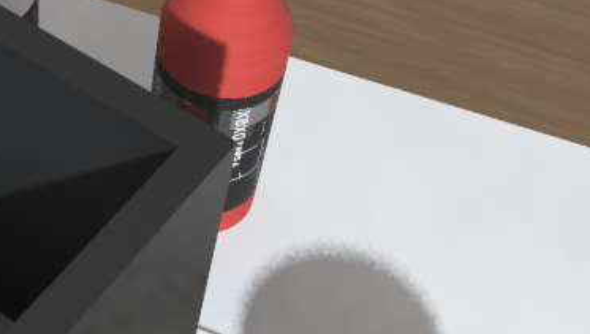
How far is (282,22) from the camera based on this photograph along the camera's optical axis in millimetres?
459

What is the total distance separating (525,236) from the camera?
1.862 feet

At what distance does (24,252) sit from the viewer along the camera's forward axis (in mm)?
431

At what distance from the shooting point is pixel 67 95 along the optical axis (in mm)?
353

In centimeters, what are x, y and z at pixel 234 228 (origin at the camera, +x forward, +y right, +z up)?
(54.0, -2.7, -2.8)

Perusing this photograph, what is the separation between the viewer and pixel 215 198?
35.6cm

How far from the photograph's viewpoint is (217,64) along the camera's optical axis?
17.80 inches

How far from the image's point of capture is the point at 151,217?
0.322 m

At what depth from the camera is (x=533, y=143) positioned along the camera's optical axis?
0.607 meters
